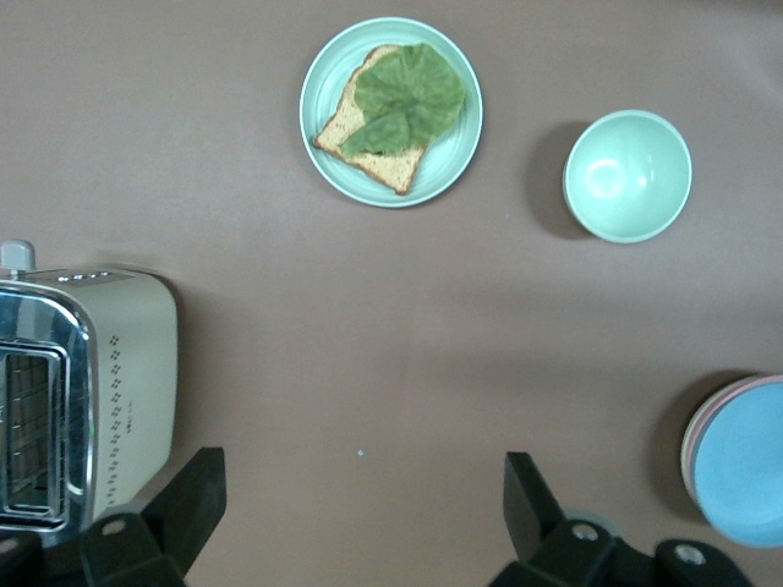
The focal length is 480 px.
how much further does the gripper need to advance to be level with the blue plate at (447, 158)
[cm] Leave out the unit.
=> 38.6
Report the horizontal and vertical correction that brings the gripper in line with the blue plate at (447, 158). [cm] Leave out the unit. Count right and up as positive.
=> [+6.8, +18.7]
